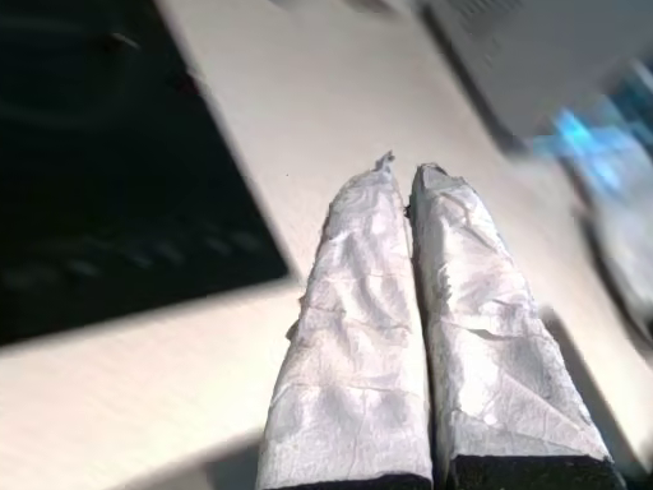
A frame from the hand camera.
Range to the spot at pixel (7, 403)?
48.9 centimeters
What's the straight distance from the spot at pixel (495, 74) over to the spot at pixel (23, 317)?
69.5 centimeters
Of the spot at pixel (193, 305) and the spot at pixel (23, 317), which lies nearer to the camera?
the spot at pixel (23, 317)
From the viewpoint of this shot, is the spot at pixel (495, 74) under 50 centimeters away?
no
